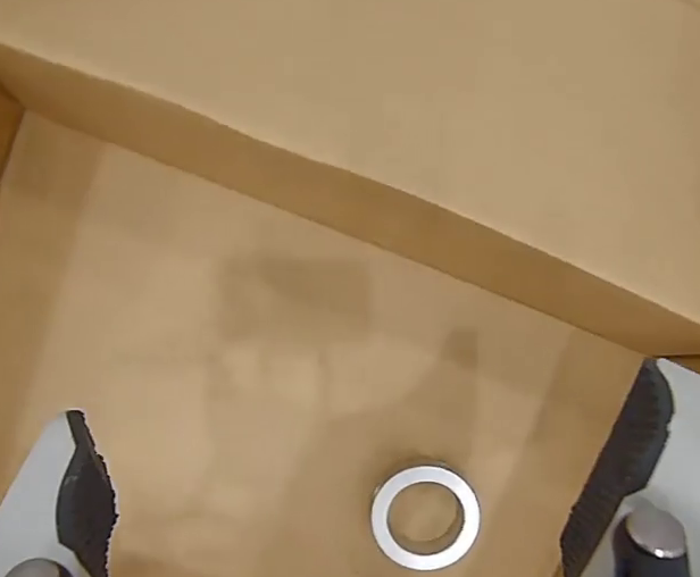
Estimate depth: point (x=638, y=208).
(1) 205 mm
(2) 365 mm
(3) 647 mm

1

point (x=208, y=141) further than 100 mm from cam
(1) No
(2) Yes

2

please estimate depth for point (x=573, y=195)
(1) 510 mm
(2) 201 mm
(3) 320 mm

2

